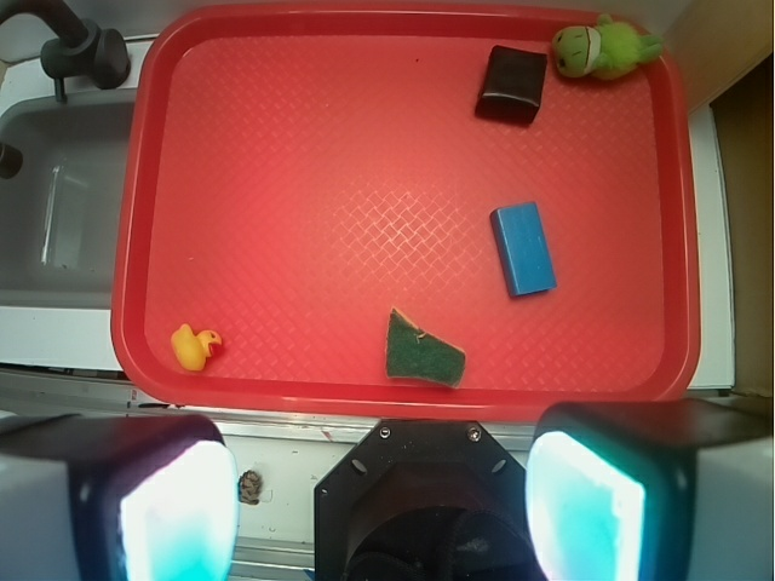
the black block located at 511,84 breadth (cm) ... 4
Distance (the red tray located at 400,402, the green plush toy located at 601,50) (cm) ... 30
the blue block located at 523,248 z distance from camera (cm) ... 28
